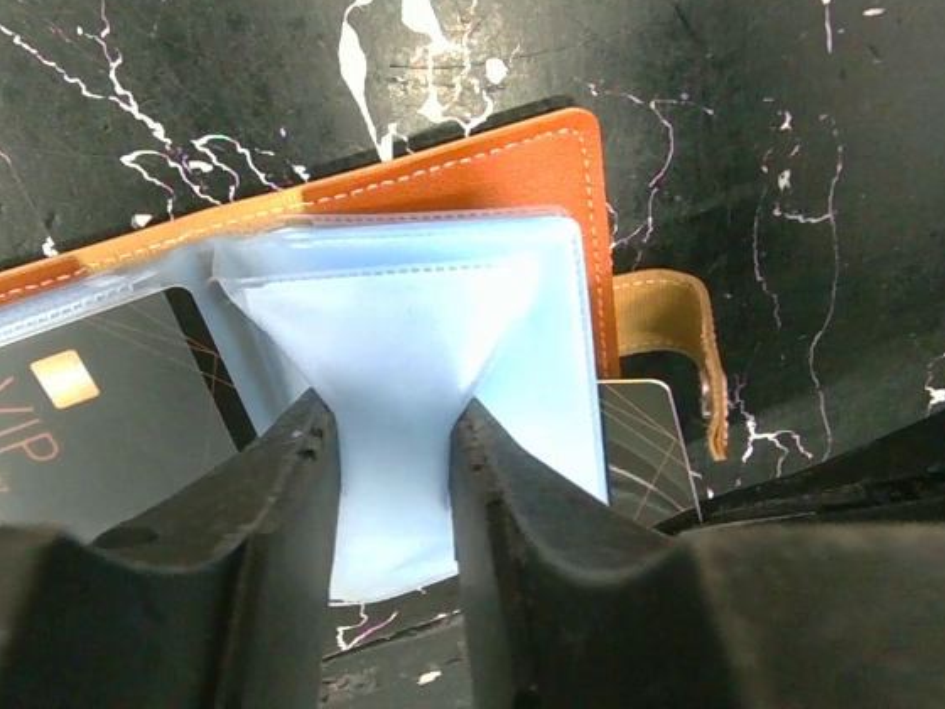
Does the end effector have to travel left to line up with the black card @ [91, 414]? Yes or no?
yes
